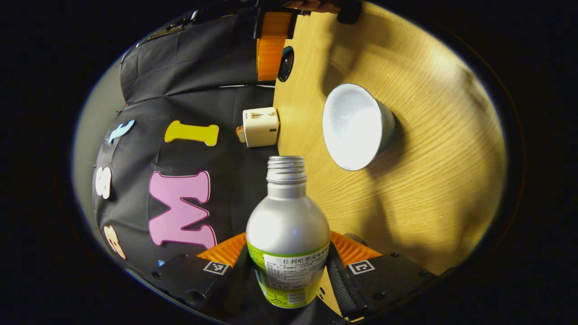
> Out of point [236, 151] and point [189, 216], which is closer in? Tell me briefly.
Of the two, point [236, 151] and point [189, 216], the one nearest the camera is point [189, 216].
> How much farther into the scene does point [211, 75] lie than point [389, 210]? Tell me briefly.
The camera's distance to point [211, 75] is greater than its distance to point [389, 210] by 401 mm.
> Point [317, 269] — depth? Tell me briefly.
The camera is separated from point [317, 269] by 79 mm.
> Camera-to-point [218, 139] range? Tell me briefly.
Looking through the camera, point [218, 139] is about 603 mm away.
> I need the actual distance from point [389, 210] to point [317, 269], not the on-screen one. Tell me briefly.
The 3D distance between point [389, 210] and point [317, 269] comes to 103 mm.
